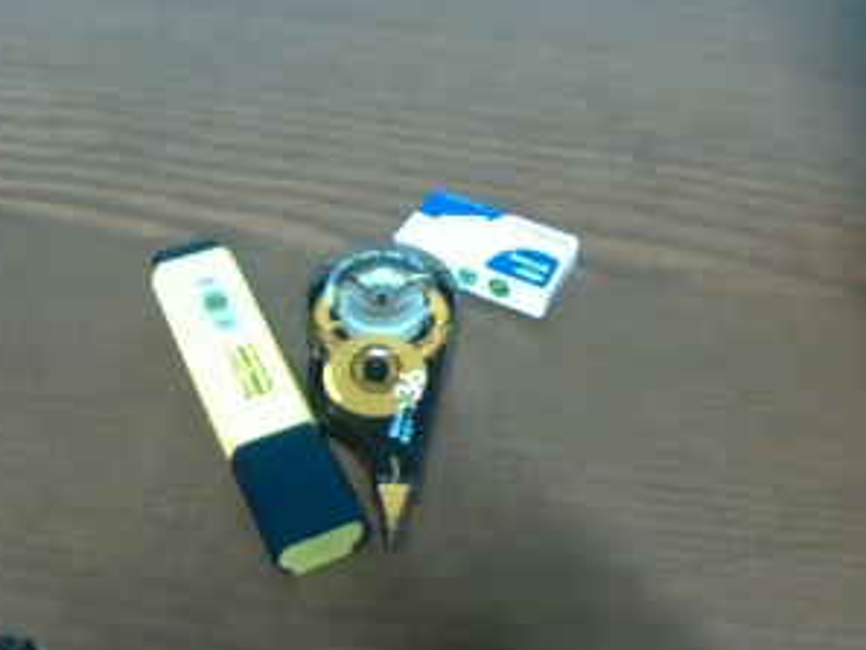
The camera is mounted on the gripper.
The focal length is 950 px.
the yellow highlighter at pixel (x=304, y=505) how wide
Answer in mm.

24 mm

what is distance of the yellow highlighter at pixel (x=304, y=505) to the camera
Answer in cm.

23.5 cm

